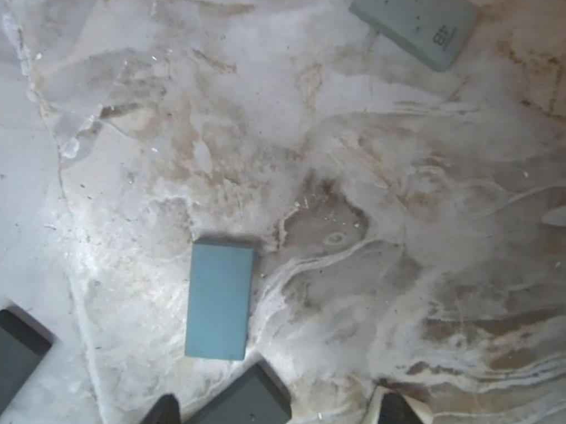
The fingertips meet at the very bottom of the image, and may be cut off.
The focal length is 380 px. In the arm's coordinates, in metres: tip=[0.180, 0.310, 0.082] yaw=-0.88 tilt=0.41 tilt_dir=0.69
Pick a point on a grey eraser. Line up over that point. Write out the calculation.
Grey eraser: pixel (414, 6)
Where the gripper would land: (284, 317)
Error right in the image ≈ 0.049 m
Error up in the image ≈ 0.117 m
Image right, in the arm's axes = (cos(yaw), sin(yaw)) = (cos(-0.88), sin(-0.88)) = (0.637, -0.771)
Image up, in the arm's axes = (-sin(yaw), cos(yaw)) = (0.771, 0.637)
Move = error right × image right + error up × image up = 0.049 × (0.637, -0.771) + 0.117 × (0.771, 0.637) = (0.121, 0.037) m
Target = tip + move = (0.180, 0.310) + (0.121, 0.037) = (0.301, 0.347) m
Length of the move = √(0.121² + 0.037²) = 0.127 m
Lined up before the move (within 0.02 m)? 0.127 ≥ 0.02, so no
